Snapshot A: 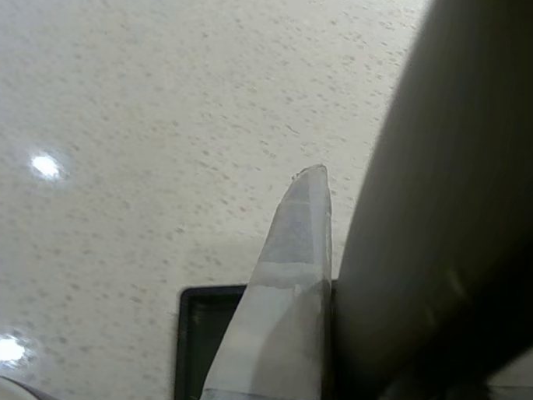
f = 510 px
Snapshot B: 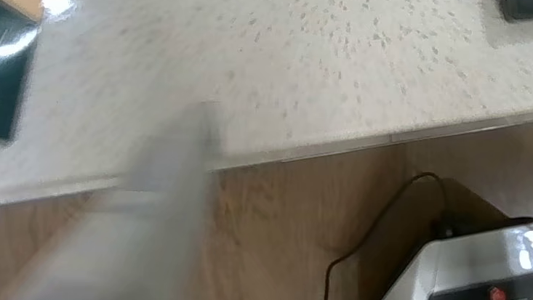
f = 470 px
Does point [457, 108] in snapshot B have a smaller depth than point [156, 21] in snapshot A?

yes

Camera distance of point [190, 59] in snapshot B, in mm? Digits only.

266

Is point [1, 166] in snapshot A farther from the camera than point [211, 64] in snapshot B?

yes

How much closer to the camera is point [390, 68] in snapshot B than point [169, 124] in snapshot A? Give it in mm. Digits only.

82

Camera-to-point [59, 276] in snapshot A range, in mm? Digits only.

285

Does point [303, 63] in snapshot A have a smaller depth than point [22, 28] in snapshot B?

no

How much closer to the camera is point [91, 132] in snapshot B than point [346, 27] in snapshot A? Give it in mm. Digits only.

107

